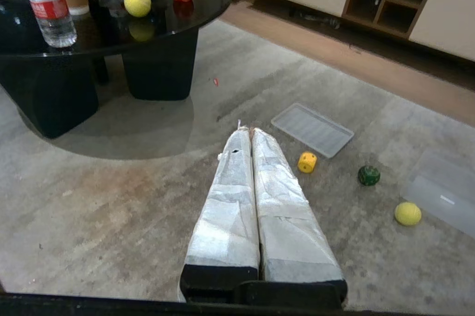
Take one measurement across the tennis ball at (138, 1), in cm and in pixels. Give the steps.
True span ≈ 6.4 cm
Edges: (123, 1), (150, 1)
Apparent span = 150 − 123 = 27 px
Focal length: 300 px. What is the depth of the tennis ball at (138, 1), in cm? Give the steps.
Depth = focal length × true span / apparent span = 300 × 6.4 / 27 = 71.1 cm
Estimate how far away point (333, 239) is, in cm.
82.4
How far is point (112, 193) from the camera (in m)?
0.90
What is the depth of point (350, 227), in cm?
84.6
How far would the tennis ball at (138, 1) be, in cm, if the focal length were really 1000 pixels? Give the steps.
Depth = focal length × true span / apparent span = 1000 × 6.4 / 27 = 237.0 cm
